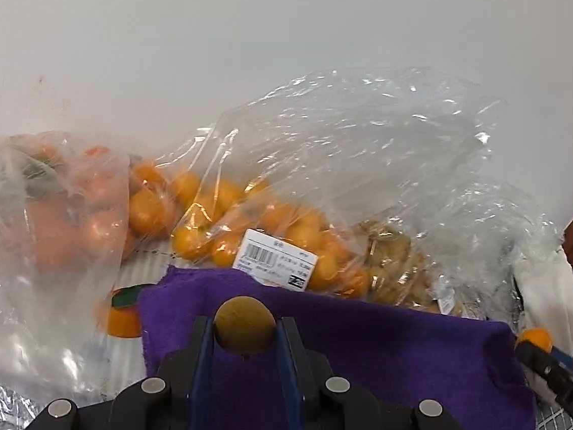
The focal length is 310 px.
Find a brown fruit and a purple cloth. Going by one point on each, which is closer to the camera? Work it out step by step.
Brown fruit: at (244, 324), depth ≈ 11.4 cm
Purple cloth: at (390, 361), depth ≈ 21.8 cm
Comparison: 11.4 < 21.8
Answer: brown fruit
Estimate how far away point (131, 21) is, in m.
0.192
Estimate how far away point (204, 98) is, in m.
0.237
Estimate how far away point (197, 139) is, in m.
0.236
